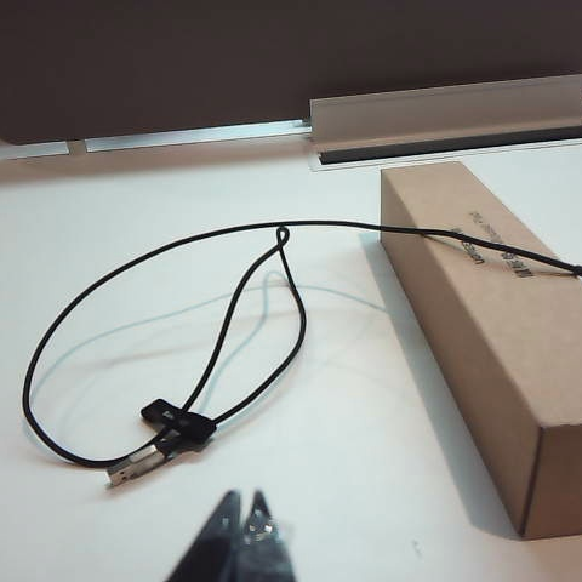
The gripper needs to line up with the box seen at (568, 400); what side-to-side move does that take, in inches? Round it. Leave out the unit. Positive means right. 5
